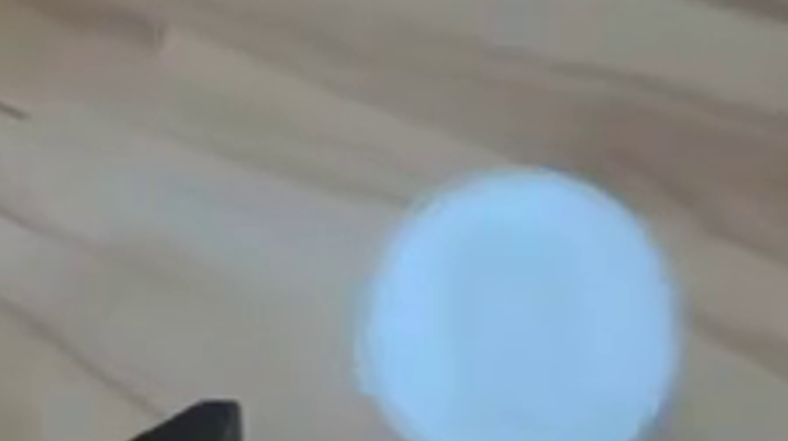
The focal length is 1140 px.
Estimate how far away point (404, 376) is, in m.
0.163
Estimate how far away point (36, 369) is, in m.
0.236
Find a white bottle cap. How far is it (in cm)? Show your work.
Position in the image: (520, 327)
Endpoints: (358, 330), (681, 330)
Span in the image = 681 − 358 = 323 px
Real span ≈ 4.6 cm
Depth = focal length × real span ÷ span in the image = 1140 × 4.6 ÷ 323 = 16.2 cm
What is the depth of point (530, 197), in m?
0.165
